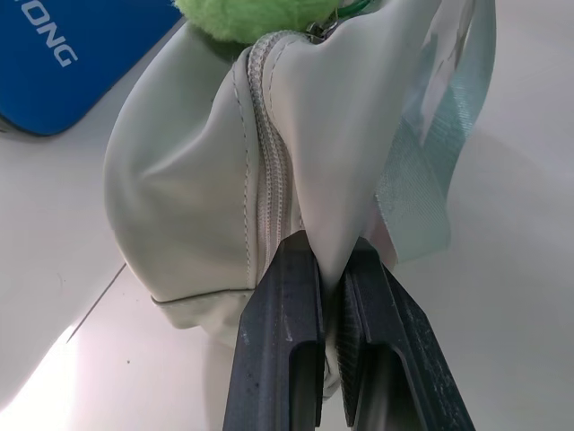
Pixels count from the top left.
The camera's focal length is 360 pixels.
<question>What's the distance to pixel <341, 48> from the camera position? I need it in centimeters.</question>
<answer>7.4 cm</answer>
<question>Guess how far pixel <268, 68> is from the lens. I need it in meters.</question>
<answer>0.083 m</answer>
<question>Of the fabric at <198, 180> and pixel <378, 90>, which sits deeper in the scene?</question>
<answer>the fabric at <198, 180></answer>
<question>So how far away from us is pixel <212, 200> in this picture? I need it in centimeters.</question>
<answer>10.1 cm</answer>
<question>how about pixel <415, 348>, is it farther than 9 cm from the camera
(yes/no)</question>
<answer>no</answer>
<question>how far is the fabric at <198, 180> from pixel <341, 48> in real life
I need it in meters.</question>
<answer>0.049 m</answer>
